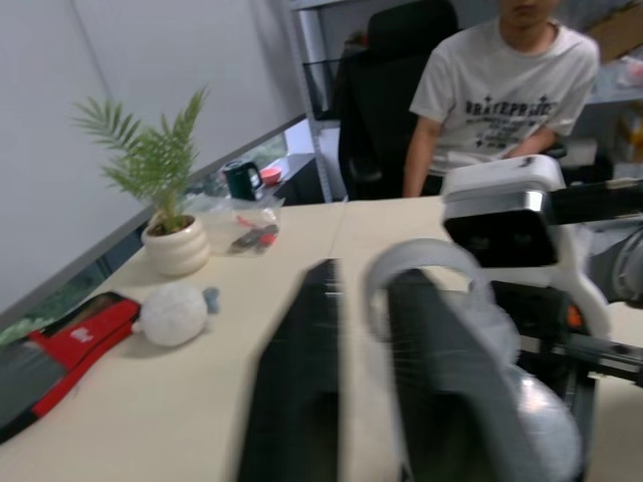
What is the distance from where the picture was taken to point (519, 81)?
1.067 m

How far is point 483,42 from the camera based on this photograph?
1059 millimetres

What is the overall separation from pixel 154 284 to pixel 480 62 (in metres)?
0.999

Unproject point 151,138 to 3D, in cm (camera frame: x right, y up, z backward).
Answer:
(-24.2, 15.1, -57.2)

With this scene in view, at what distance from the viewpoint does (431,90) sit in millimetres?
1132

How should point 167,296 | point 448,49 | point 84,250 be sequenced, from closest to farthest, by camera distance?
1. point 167,296
2. point 84,250
3. point 448,49

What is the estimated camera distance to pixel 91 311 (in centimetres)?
55.0

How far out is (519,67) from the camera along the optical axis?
105.2 cm

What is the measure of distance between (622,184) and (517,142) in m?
1.138

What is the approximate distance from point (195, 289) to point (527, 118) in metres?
1.047

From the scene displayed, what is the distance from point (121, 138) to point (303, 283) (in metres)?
0.582

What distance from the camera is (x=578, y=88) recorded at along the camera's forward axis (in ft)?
3.535

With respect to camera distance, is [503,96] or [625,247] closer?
[625,247]

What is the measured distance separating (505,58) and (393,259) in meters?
1.178

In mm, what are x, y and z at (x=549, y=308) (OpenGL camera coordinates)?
(100, -29, -172)

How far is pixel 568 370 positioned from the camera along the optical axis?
0.544 ft

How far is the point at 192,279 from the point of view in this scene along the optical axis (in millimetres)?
625

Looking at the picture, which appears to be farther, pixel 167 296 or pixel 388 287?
pixel 167 296

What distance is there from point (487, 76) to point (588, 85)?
0.276m

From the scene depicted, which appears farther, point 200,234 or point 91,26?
point 91,26

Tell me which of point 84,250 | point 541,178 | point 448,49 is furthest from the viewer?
point 448,49

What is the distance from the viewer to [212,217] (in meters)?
0.718

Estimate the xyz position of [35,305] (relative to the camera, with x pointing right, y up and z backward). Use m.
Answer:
(-0.525, -0.117, -0.732)
